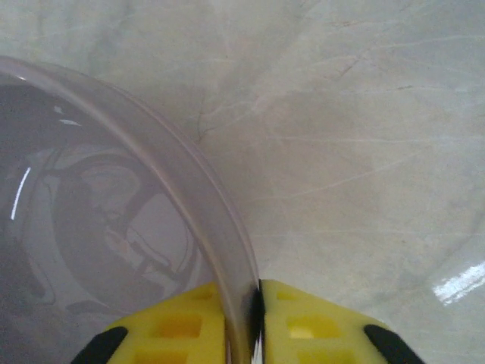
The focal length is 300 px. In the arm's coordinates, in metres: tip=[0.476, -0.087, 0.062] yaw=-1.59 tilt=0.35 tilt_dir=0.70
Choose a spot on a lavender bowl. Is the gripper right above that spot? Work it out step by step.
Lavender bowl: at (114, 227)
Where the gripper would land: (266, 241)
Offset right in the image ≈ -0.072 m
Offset up in the image ≈ 0.004 m
Image right, in the arm's axes = (cos(yaw), sin(yaw)) = (cos(-1.59), sin(-1.59)) = (-0.019, -1.000)
Image up, in the arm's axes = (-sin(yaw), cos(yaw)) = (1.000, -0.019)
Move = offset right × image right + offset up × image up = -0.072 × (-0.019, -1.000) + 0.004 × (1.000, -0.019) = (0.005, 0.072) m
New position = tip + move = (0.476, -0.087) + (0.005, 0.072) = (0.481, -0.015) m
Length of the move = √(0.005² + 0.072²) = 0.072 m
Lined up (within 0.02 m)? 0.072 ≥ 0.02, so no
